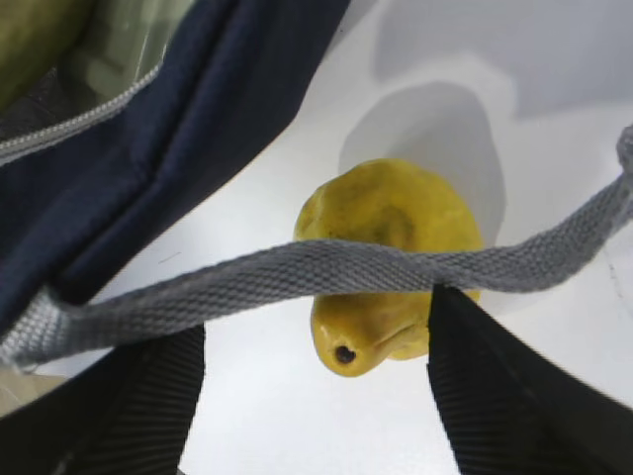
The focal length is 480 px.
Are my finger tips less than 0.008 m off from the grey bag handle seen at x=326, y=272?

No

